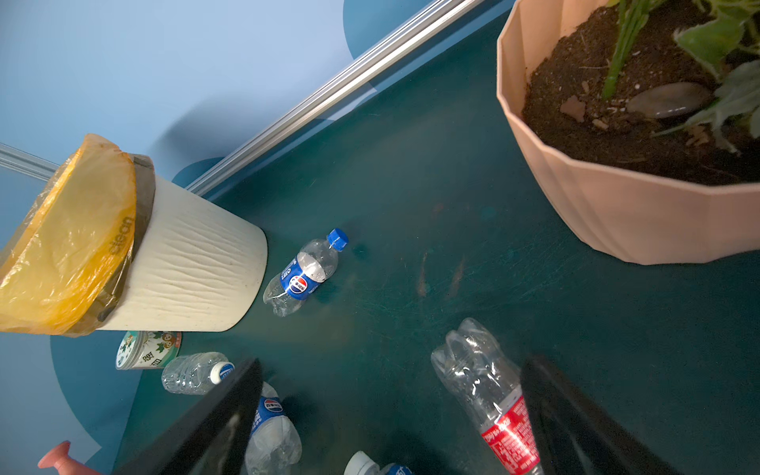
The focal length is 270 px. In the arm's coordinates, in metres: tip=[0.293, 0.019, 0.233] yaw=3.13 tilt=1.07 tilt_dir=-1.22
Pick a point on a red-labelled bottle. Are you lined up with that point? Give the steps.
Red-labelled bottle: at (489, 395)
Where the gripper would land if it went straight down: (494, 381)
Error right in the picture ≈ -0.006 m
Error up in the picture ≈ -0.009 m
Picture right, in the arm's axes = (cos(yaw), sin(yaw)) = (cos(3.13), sin(3.13)) = (-1.000, 0.012)
Picture up, in the arm's axes = (-sin(yaw), cos(yaw)) = (-0.012, -1.000)
Move = error right × picture right + error up × picture up = -0.006 × (-1.000, 0.012) + (-0.009) × (-0.012, -1.000) = (0.006, 0.009) m
Target = tip + move = (0.293, 0.019) + (0.006, 0.009) = (0.299, 0.028) m
Length of the move = √(0.006² + 0.009²) = 0.011 m
Lined up (within 0.02 m)? 0.011 < 0.02, so yes
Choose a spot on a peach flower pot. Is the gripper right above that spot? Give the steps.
Peach flower pot: at (616, 214)
Where the gripper would land if it went straight down: (494, 381)
Error right in the picture ≈ 0.096 m
Error up in the picture ≈ 0.078 m
Picture right, in the arm's axes = (cos(yaw), sin(yaw)) = (cos(3.13), sin(3.13)) = (-1.000, 0.012)
Picture up, in the arm's axes = (-sin(yaw), cos(yaw)) = (-0.012, -1.000)
Move = error right × picture right + error up × picture up = 0.096 × (-1.000, 0.012) + 0.078 × (-0.012, -1.000) = (-0.097, -0.077) m
Target = tip + move = (0.293, 0.019) + (-0.097, -0.077) = (0.196, -0.058) m
Length of the move = √((-0.097)² + (-0.077)²) = 0.124 m
Lined up (within 0.02 m)? 0.124 ≥ 0.02, so no
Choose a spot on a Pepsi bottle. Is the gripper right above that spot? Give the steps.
Pepsi bottle: at (306, 273)
Where the gripper would land if it went straight down: (494, 381)
Error right in the picture ≈ -0.244 m
Error up in the picture ≈ 0.128 m
Picture right, in the arm's axes = (cos(yaw), sin(yaw)) = (cos(3.13), sin(3.13)) = (-1.000, 0.012)
Picture up, in the arm's axes = (-sin(yaw), cos(yaw)) = (-0.012, -1.000)
Move = error right × picture right + error up × picture up = -0.244 × (-1.000, 0.012) + 0.128 × (-0.012, -1.000) = (0.242, -0.131) m
Target = tip + move = (0.293, 0.019) + (0.242, -0.131) = (0.535, -0.112) m
Length of the move = √(0.242² + (-0.131)²) = 0.275 m
Lined up (within 0.02 m)? 0.275 ≥ 0.02, so no
